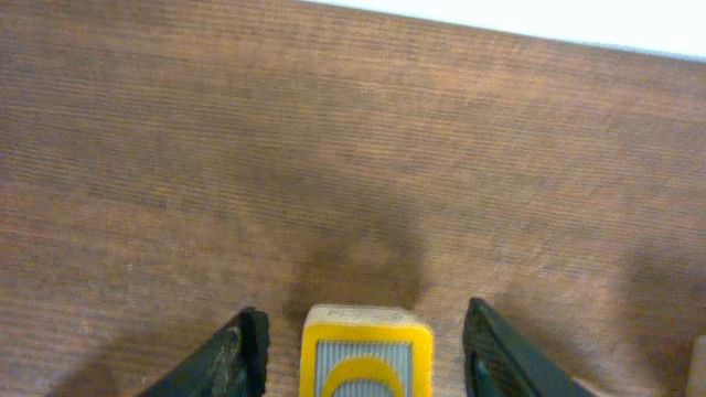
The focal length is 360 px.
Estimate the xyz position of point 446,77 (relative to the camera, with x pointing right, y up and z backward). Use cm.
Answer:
(3.4, 4.4, -13.0)

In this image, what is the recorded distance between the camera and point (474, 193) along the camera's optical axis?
12.2cm

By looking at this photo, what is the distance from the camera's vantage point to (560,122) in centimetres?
12.9

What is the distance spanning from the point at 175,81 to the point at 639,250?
0.170m

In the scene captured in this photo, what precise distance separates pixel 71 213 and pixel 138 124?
3.6 centimetres

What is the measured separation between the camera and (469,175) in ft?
0.404

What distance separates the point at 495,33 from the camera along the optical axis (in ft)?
0.440

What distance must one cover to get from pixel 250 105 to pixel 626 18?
0.445 ft

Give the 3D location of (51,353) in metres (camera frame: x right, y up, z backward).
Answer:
(-0.091, -0.046, -0.106)

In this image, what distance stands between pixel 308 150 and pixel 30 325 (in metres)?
0.100

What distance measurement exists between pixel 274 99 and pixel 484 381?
104 mm

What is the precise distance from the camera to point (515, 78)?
0.131 metres

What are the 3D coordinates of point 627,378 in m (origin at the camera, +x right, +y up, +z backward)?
(0.088, -0.058, -0.114)

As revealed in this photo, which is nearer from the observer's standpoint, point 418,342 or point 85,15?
point 418,342

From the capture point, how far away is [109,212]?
11.5cm

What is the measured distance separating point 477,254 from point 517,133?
0.151 feet

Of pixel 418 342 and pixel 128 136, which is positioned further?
pixel 128 136

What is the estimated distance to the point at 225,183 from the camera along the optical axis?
0.388 feet

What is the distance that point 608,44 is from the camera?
0.453 feet

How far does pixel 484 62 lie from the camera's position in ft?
0.431

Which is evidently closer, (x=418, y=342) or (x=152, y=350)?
(x=418, y=342)
